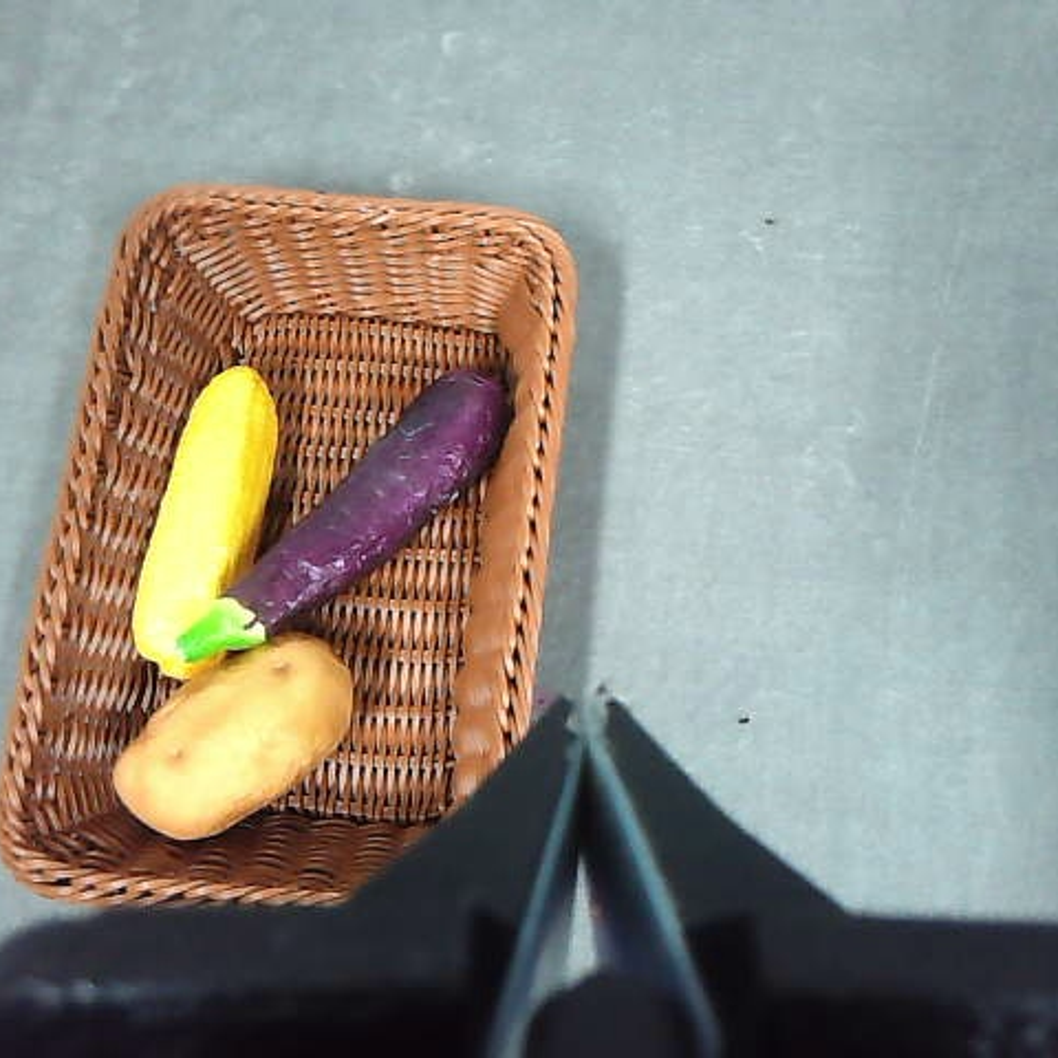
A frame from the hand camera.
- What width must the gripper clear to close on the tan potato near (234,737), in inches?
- It's about 2.2 in across.
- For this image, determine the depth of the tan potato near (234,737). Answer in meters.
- Maybe 0.362 m.
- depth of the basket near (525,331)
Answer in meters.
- The basket near (525,331) sits about 0.429 m away.
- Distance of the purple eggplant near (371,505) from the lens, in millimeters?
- 395 mm or so.
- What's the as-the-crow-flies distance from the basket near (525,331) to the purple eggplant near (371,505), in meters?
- About 0.102 m, straight-line.
